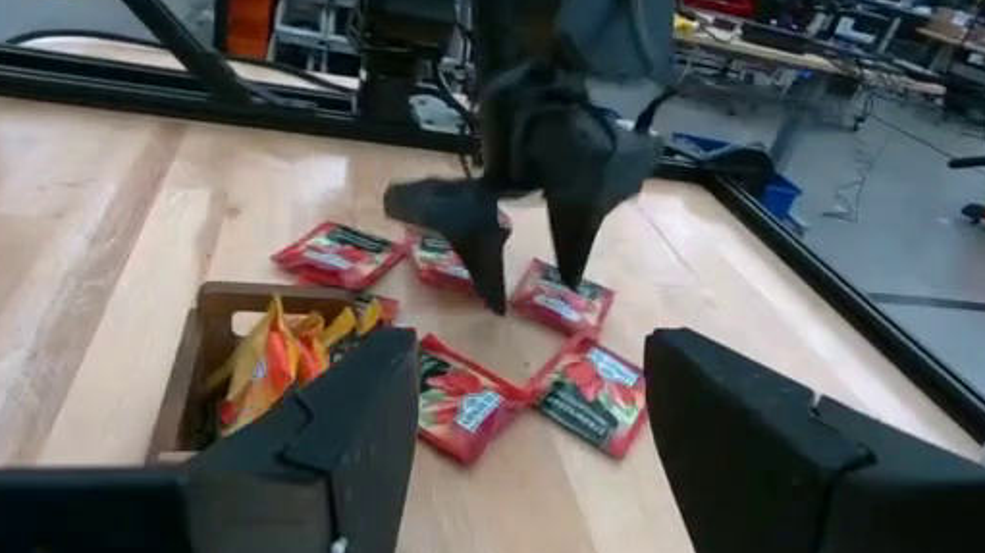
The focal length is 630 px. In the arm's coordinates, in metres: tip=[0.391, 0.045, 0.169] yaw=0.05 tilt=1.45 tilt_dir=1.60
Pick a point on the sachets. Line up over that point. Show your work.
Sachets: at (546, 388)
Spot straight below the gripper: below the image
Gap right in the image ~ 0.063 m
Gap up in the image ~ 0.187 m
Image right, in the arm's axes = (cos(yaw), sin(yaw)) = (cos(0.05), sin(0.05)) = (0.999, 0.050)
Image up, in the arm's axes = (-sin(yaw), cos(yaw)) = (-0.050, 0.999)
Move = gap right * image right + gap up * image up = 0.063 * (0.999, 0.050) + 0.187 * (-0.050, 0.999) = (0.054, 0.190) m
New position = tip + move = (0.391, 0.045) + (0.054, 0.190) = (0.445, 0.235) m
Distance to move = sqrt(0.054**2 + 0.190**2) = 0.198 m
Lined up before the move (within 0.02 m)? 0.198 >= 0.02, so no
